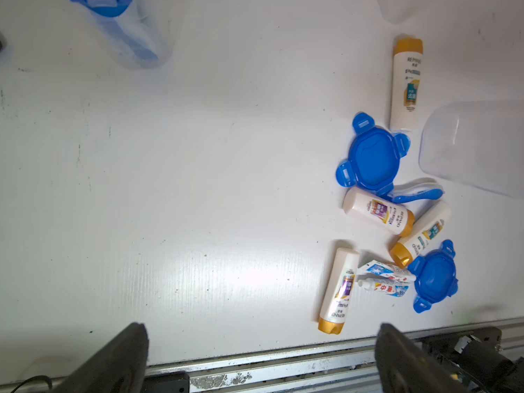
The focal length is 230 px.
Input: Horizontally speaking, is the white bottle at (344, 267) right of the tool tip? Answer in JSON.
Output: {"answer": true}
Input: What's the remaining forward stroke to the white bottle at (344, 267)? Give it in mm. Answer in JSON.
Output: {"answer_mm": 198}
